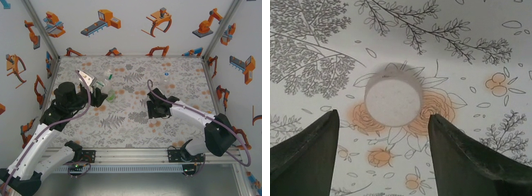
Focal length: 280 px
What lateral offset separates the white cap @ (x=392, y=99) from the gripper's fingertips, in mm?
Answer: Right: 6 mm
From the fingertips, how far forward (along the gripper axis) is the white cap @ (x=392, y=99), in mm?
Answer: ~28 mm
